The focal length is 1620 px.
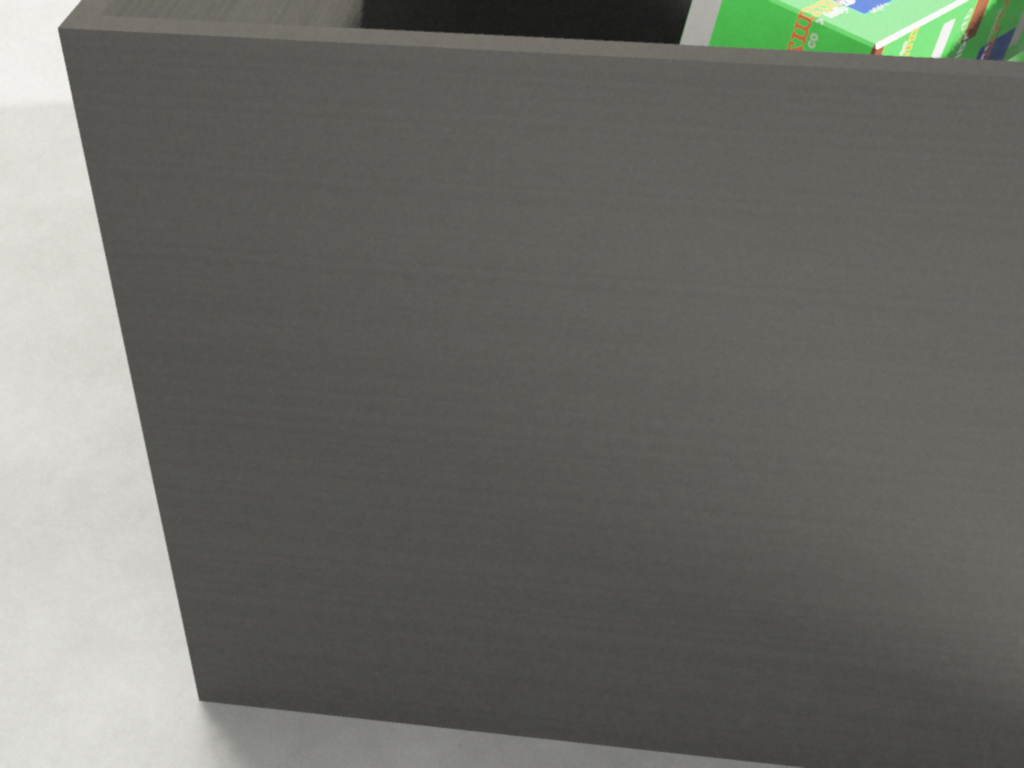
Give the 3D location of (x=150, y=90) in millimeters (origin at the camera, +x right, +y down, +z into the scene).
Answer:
(-80, -65, 361)

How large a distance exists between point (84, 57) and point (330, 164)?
0.059 meters

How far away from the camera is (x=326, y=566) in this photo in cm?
44.5

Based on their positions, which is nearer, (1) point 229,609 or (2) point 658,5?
(1) point 229,609

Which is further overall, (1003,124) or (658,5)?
(658,5)

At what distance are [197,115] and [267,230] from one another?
3.2 centimetres

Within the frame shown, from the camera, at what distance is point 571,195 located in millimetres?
360

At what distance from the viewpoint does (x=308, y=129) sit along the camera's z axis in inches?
14.19

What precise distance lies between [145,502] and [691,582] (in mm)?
220

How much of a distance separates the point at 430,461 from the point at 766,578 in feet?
0.304

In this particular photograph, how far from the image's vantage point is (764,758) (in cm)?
46.5

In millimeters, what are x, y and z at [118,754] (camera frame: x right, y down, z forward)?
(-115, 108, 474)

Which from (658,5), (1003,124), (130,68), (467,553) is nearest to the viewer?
(1003,124)

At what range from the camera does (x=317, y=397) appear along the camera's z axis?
0.408 metres

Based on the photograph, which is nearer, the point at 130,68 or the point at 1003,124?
the point at 1003,124

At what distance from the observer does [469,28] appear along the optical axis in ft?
2.535

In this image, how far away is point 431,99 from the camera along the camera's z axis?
35.1cm

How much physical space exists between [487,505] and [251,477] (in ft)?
0.208

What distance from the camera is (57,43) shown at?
0.846 m

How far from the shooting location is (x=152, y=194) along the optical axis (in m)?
0.378

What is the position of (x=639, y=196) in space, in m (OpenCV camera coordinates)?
(0.028, -0.041, 0.358)

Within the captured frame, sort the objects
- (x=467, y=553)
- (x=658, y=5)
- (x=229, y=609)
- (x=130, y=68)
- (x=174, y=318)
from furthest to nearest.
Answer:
1. (x=658, y=5)
2. (x=229, y=609)
3. (x=467, y=553)
4. (x=174, y=318)
5. (x=130, y=68)

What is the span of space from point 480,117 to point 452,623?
16.0 centimetres
